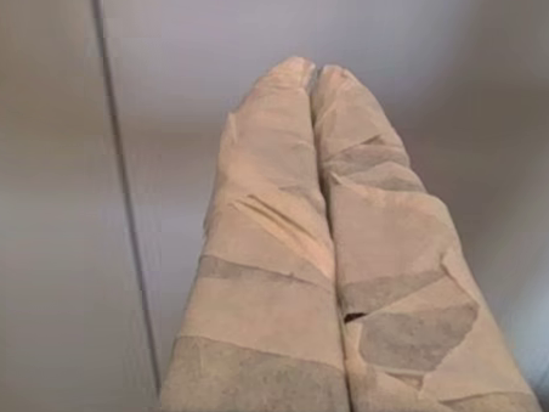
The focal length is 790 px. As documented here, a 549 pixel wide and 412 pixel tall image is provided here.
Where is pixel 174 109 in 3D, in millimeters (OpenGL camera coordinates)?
(-76, 72, -579)

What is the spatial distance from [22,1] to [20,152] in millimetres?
143

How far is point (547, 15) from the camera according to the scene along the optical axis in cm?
54.4

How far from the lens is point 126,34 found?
1.711 feet

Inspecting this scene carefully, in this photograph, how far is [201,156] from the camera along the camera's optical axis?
0.622 meters

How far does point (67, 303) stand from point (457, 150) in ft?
1.296

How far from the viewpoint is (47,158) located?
608mm

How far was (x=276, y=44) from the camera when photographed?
21.23 inches

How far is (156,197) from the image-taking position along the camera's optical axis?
65.6 cm

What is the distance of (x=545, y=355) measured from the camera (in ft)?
3.058

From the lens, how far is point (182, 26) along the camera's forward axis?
52.1cm

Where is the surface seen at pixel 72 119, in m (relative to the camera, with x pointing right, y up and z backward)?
(-0.151, 0.064, -0.578)

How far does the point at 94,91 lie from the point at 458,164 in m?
0.301

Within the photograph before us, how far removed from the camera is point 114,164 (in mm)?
621

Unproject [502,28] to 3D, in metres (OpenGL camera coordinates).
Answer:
(0.156, 0.124, -0.548)
